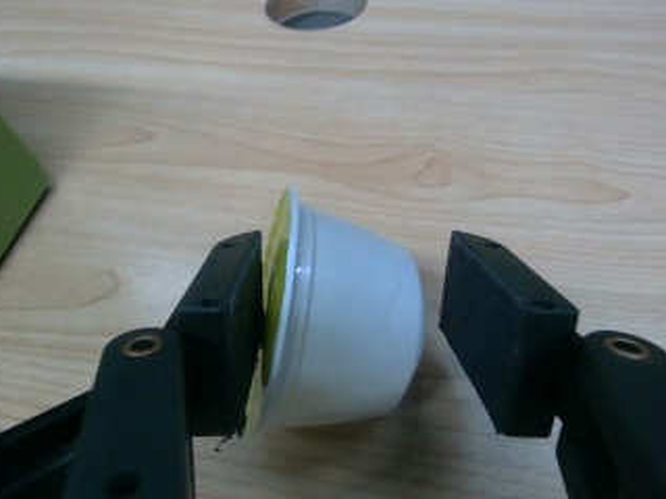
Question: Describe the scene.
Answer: A black two-fingered gripper is positioned around a white pod or cup with a yellow-green lid, which lies on its side on a light wood-grain surface. Part of a green object is visible at the left edge, and there is a round hole in the surface at the top.

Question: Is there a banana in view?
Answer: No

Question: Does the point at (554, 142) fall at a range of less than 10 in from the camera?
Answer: yes

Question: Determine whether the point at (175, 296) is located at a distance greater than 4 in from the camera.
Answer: yes

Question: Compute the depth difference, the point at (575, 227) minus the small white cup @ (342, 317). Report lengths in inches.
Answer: 2.4

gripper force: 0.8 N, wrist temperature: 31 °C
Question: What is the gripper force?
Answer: 0.8 N

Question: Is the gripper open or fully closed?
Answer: Open, around an object

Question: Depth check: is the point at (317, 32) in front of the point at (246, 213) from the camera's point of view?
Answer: no

